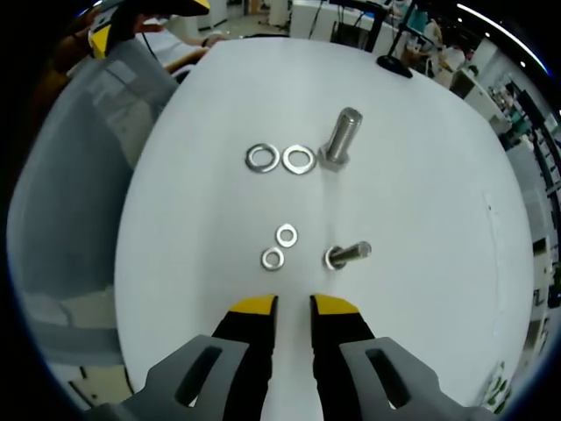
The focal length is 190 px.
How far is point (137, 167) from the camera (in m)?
0.172
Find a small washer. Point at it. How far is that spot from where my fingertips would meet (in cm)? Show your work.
Where the fingertips would meet: at (292, 299), depth ≈ 12.5 cm
Small washer: at (296, 170), depth ≈ 17.7 cm
Forward = object depth - fingertip depth = 17.7 - 12.5 = 5.2 cm
Right of the fingertips ≈ 0.5 cm
Down from the fingertips ≈ -10.4 cm
Distance = sqrt(forward^2 + right^2 + down^2) = sqrt(5.2^2 + 0.5^2 + (-10.4)^2) = 11.6 cm
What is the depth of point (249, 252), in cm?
14.9
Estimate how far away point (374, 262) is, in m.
0.153
